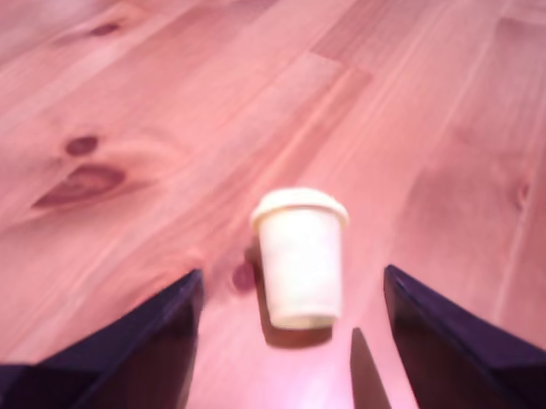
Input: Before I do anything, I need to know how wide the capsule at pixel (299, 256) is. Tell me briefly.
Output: About 2.8 cm.
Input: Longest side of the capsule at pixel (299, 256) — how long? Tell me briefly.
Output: 4.9 cm end to end.
